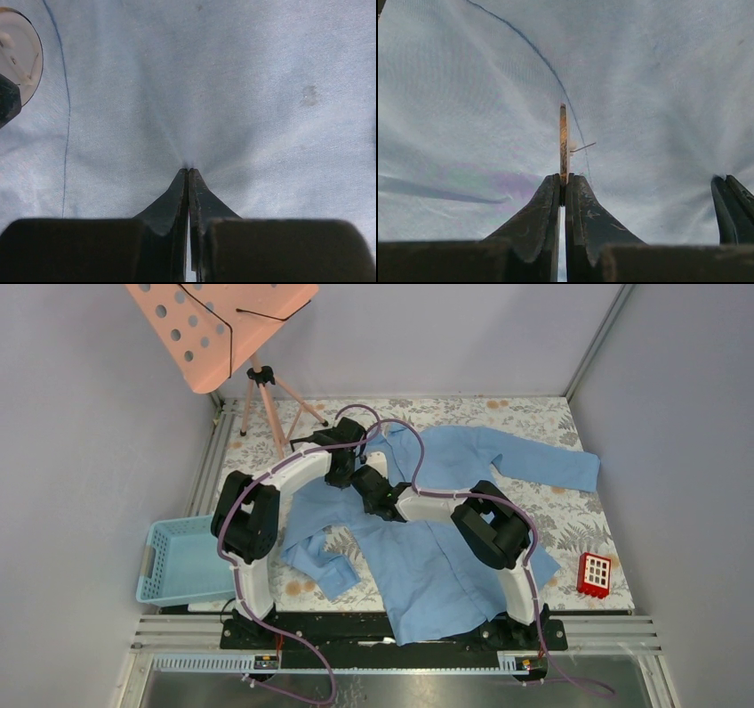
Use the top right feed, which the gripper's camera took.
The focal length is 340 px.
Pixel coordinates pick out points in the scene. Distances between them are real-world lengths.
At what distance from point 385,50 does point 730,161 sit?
0.197m

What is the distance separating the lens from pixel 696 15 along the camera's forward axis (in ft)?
0.532

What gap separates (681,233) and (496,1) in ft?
0.551

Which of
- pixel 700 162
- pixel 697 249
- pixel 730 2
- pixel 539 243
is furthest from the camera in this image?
pixel 700 162

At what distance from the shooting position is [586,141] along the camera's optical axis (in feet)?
0.621

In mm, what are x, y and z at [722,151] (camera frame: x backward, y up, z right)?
(-188, -6, 87)

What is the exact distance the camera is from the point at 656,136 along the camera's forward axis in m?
0.187

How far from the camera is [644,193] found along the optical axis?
0.652ft

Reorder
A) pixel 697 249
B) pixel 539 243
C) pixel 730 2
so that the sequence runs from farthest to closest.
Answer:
pixel 730 2 → pixel 539 243 → pixel 697 249

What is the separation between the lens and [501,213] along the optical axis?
0.204 metres

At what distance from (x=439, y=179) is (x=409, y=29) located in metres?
0.084

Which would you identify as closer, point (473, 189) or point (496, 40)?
point (496, 40)

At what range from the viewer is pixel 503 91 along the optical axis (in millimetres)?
184

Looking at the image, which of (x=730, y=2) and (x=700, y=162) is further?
(x=700, y=162)

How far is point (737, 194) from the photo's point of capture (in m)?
0.172

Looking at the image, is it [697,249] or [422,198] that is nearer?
[697,249]

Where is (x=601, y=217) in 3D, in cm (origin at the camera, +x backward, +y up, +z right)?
(-9.4, -2.1, 1.0)

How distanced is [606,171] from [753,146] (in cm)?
8.2

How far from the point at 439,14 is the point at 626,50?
0.096 m

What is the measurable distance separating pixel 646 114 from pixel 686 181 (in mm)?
48

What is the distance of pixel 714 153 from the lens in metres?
0.188

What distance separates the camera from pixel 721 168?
192 mm

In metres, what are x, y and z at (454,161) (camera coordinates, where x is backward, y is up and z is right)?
(-0.200, -0.012, -0.065)
